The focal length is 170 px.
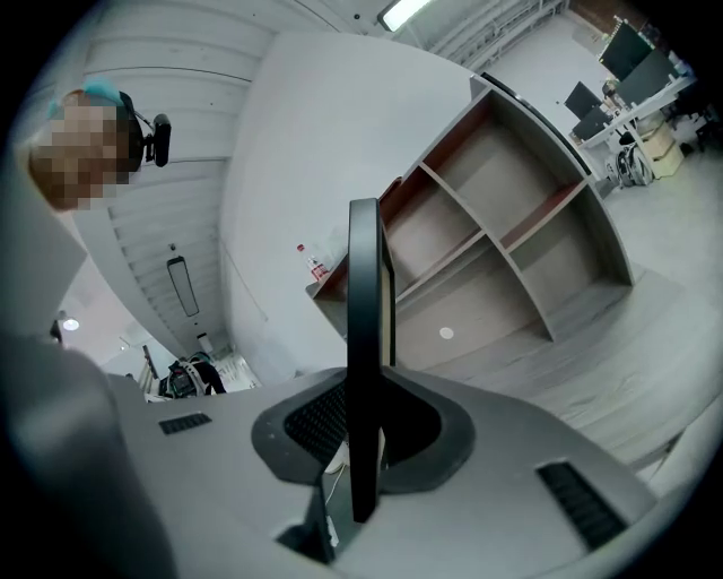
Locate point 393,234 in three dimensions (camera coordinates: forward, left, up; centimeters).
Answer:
(57.2, -10.3, 17.8)

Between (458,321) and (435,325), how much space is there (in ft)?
0.279

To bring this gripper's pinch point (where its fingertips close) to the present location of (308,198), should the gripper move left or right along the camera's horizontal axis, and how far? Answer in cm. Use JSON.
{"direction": "left", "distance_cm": 24.1}

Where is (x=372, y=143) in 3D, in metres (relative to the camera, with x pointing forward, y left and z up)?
(0.478, -0.028, 0.484)

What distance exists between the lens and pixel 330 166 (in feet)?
1.927

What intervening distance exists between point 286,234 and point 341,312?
52.8 cm

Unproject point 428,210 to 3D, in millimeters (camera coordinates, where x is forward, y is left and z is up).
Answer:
(485, -200, 233)

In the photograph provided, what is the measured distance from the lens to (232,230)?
1.282 meters

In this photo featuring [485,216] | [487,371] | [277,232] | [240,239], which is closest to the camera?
[485,216]

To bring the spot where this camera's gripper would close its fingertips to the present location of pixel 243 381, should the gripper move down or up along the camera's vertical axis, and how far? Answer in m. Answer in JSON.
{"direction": "down", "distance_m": 2.262}

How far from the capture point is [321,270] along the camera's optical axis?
2.395 ft

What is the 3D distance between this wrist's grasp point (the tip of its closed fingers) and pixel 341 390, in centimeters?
2.0

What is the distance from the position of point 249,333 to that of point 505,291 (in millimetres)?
2522

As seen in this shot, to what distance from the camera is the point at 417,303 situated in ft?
2.016

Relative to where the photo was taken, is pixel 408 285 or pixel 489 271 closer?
pixel 489 271

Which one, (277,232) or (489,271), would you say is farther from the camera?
(277,232)

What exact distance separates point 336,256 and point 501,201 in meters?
0.538

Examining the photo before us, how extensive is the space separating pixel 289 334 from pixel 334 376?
1.322 meters

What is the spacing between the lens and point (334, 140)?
0.535 meters

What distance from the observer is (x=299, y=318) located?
1077mm

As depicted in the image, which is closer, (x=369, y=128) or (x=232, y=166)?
(x=369, y=128)

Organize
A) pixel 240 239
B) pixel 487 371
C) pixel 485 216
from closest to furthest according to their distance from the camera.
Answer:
pixel 485 216 → pixel 487 371 → pixel 240 239

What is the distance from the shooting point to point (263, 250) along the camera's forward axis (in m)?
1.055

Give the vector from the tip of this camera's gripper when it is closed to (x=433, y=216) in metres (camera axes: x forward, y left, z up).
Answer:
(0.377, -0.221, 0.267)

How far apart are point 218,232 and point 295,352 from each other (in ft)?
5.199

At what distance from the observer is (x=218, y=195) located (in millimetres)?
1214

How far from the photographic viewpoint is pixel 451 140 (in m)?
0.312
